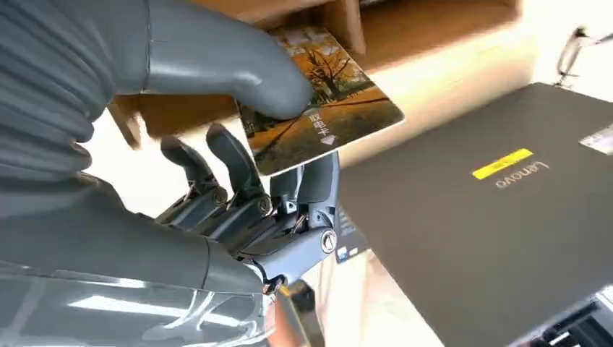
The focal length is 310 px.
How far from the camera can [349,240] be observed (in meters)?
0.568

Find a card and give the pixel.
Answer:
[325, 118]

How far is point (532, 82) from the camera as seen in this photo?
1.499ft

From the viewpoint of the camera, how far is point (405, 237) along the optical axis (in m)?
0.307

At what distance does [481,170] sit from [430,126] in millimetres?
105

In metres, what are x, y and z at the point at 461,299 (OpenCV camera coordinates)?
(0.123, 0.098, 0.246)

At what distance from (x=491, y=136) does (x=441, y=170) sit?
0.087m

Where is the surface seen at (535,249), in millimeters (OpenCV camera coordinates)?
(192, 63, 261)

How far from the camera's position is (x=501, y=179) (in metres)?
0.329

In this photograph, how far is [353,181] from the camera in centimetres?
39.6

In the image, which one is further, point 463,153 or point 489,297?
point 463,153

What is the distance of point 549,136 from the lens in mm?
359

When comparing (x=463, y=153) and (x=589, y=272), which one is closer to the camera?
(x=589, y=272)

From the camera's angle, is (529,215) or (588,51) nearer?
(529,215)

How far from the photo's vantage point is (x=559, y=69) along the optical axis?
1.501 feet

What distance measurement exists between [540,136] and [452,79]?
12.0 cm

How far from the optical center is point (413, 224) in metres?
0.316

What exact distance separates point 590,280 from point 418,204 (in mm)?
146
